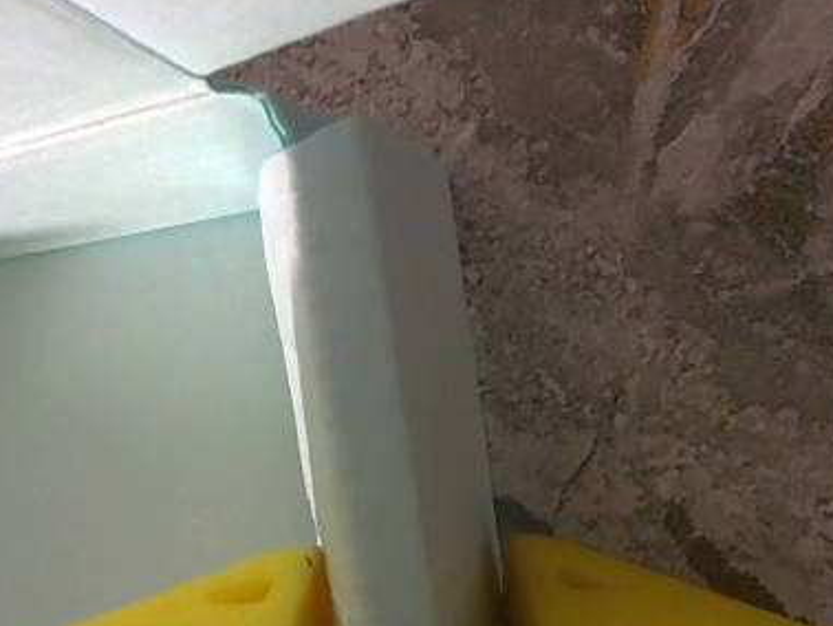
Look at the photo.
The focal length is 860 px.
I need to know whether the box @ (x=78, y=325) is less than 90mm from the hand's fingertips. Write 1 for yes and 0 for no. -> 1
